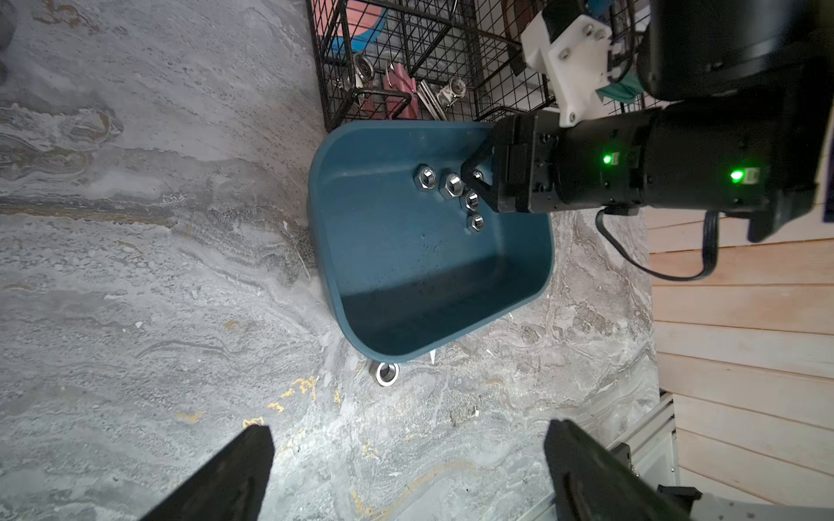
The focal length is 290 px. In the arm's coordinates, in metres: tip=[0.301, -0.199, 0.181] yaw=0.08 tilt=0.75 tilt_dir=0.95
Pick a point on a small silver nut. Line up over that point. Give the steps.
Small silver nut: pixel (424, 178)
Where the gripper would land: (302, 347)
Error right in the image ≈ 0.110 m
Error up in the image ≈ 0.149 m
Image right, in the arm's axes = (cos(yaw), sin(yaw)) = (cos(0.08), sin(0.08)) = (0.997, 0.080)
Image up, in the arm's axes = (-sin(yaw), cos(yaw)) = (-0.080, 0.997)
Move = error right × image right + error up × image up = 0.110 × (0.997, 0.080) + 0.149 × (-0.080, 0.997) = (0.098, 0.157) m
New position = tip + move = (0.301, -0.199) + (0.098, 0.157) = (0.399, -0.042) m
Length of the move = √(0.098² + 0.157²) = 0.185 m
Lined up already (within 0.02 m)? 0.185 ≥ 0.02, so no
